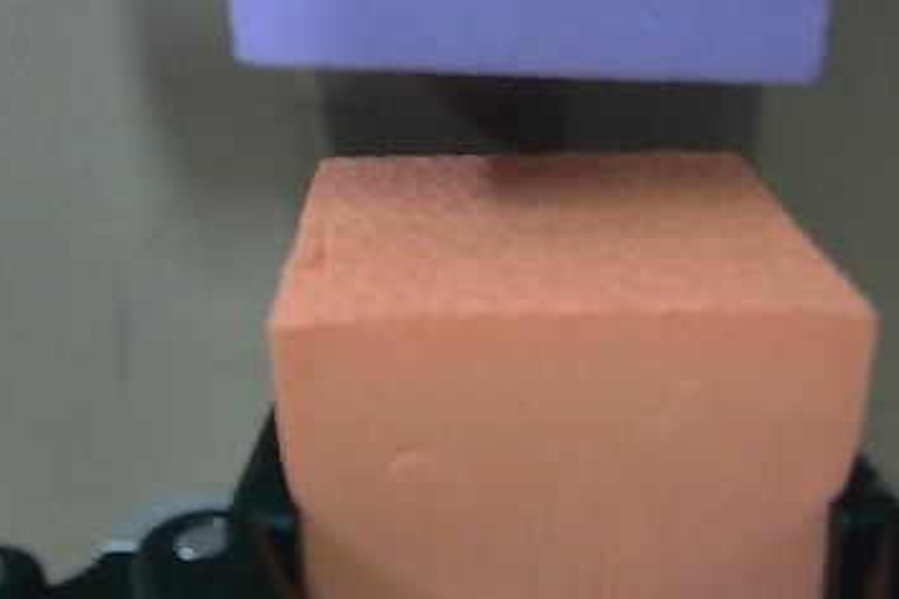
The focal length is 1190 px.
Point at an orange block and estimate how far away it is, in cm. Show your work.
Location: (570, 376)
Edges: (283, 450), (854, 450)
Size in the image = 854 − 283 = 571 px
Physical size ≈ 5.7 cm
Depth = focal length × physical size / size in the image = 1190 × 5.7 / 571 = 11.9 cm
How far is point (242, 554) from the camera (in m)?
0.105
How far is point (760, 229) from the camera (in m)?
0.136
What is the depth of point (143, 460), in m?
0.201
